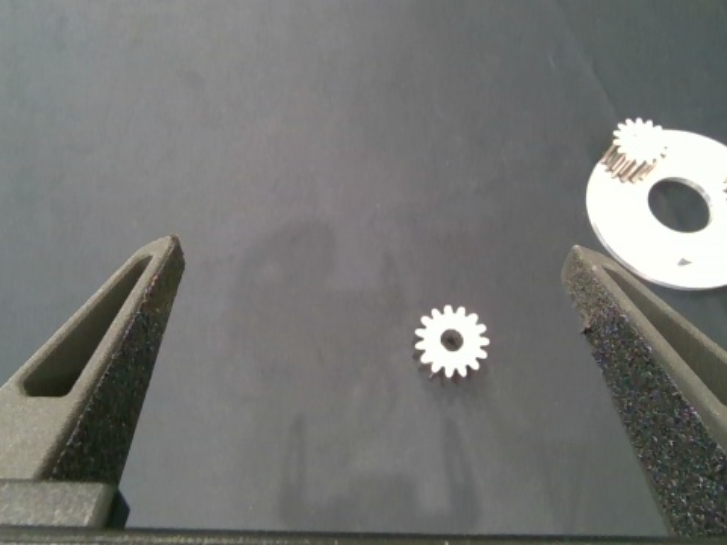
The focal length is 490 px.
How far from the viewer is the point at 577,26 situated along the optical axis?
0.486 meters

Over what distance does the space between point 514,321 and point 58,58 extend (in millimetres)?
506

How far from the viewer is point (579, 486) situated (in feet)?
1.118

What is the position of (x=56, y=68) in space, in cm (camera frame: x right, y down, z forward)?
(-31.0, -20.6, 47.3)

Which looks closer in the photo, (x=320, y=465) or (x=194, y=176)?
(x=320, y=465)

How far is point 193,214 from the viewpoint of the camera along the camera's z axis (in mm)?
415

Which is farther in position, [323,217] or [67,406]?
[323,217]

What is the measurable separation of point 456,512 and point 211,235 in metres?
0.282

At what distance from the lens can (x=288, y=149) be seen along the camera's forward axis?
438 millimetres

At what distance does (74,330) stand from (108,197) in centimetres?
38.5

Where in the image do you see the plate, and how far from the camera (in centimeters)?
[698, 250], 39.8 centimeters

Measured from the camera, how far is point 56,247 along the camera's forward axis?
40.4cm

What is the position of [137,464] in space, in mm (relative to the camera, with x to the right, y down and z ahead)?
(-164, 139, 345)

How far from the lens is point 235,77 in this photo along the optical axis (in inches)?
18.39

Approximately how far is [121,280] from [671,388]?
4.17 inches

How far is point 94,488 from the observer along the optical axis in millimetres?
60

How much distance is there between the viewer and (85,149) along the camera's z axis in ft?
1.438

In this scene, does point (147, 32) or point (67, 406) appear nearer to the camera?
point (67, 406)
